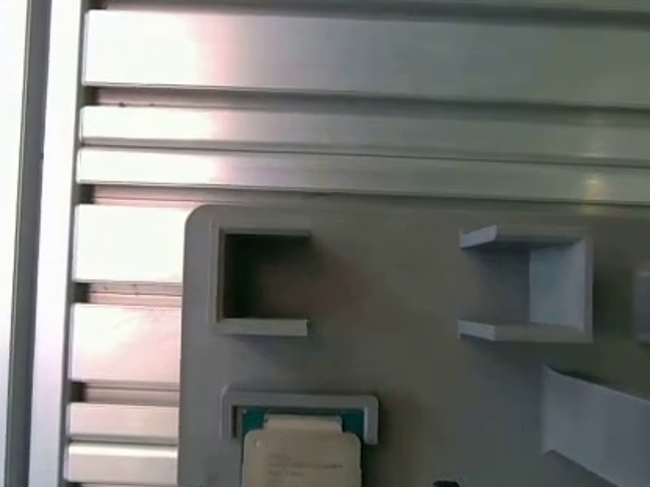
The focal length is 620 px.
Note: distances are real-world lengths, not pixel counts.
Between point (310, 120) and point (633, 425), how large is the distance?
15.7cm

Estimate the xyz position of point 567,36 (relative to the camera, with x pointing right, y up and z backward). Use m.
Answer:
(0.099, 0.084, -0.263)

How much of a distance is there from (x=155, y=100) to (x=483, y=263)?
0.147 meters

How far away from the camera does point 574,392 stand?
227 mm

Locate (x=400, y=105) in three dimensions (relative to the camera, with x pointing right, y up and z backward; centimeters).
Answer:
(3.0, 5.6, -25.7)

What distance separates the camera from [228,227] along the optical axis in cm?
20.5

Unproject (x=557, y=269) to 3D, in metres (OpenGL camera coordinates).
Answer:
(0.082, -0.009, -0.226)

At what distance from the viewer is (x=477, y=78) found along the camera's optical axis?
0.850 feet

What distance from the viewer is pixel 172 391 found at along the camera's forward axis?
9.62 inches

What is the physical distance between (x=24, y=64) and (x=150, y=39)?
52 millimetres

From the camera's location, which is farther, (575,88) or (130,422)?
(575,88)

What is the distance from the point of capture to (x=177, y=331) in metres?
0.244

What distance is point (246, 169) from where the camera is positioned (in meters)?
0.251

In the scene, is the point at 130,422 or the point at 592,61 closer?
the point at 130,422

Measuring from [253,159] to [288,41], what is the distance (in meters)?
0.051

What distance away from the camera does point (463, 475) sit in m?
0.242

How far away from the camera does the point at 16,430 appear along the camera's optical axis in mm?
239

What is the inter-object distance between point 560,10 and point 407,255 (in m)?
0.120

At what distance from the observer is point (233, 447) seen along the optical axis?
235 millimetres

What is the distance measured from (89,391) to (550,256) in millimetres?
185

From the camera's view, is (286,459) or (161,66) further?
(161,66)
